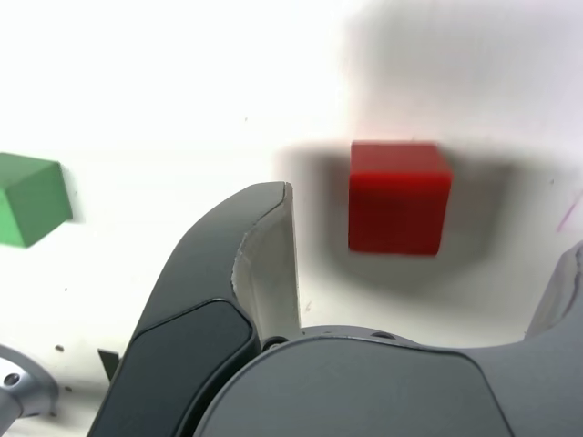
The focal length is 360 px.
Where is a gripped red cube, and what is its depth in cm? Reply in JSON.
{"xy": [399, 179], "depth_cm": 14.5}
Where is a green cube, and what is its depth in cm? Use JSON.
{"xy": [35, 205], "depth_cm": 20.5}
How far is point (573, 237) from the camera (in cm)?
18.4
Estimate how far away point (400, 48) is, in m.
0.153
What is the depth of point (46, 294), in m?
0.286
